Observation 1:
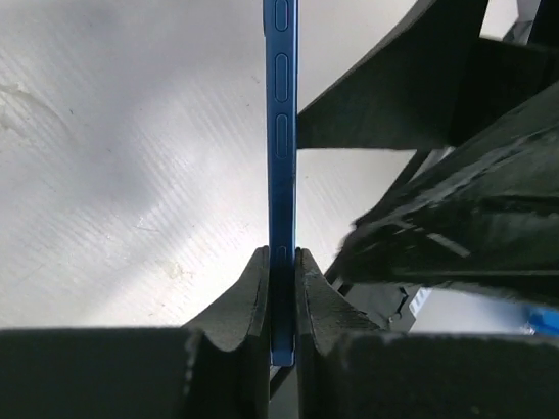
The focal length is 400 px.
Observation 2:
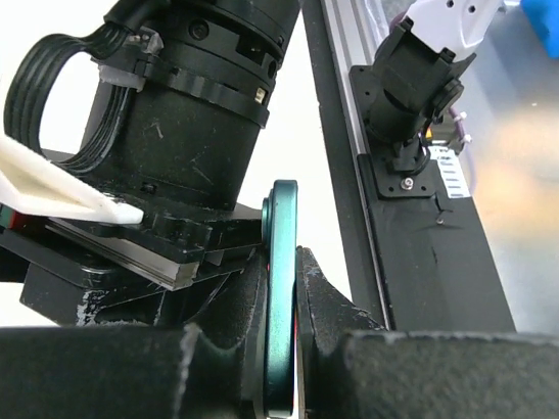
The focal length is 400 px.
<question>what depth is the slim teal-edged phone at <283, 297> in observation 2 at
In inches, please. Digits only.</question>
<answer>4.2</answer>
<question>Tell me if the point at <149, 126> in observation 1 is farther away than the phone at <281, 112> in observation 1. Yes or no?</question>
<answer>yes</answer>
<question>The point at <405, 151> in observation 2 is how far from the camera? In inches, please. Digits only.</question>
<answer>18.5</answer>
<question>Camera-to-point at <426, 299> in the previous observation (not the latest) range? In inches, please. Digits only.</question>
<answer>18.5</answer>
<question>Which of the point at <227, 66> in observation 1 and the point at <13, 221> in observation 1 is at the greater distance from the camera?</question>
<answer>point at <227, 66> in observation 1</answer>
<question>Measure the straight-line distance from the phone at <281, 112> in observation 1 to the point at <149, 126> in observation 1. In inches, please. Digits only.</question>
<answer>5.5</answer>
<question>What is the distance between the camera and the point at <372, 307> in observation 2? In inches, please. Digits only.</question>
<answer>15.7</answer>
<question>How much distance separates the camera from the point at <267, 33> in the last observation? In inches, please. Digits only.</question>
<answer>5.0</answer>
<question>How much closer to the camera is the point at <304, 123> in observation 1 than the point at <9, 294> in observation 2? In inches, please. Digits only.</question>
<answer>7.2</answer>
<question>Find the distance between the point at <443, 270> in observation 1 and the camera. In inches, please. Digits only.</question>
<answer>3.8</answer>
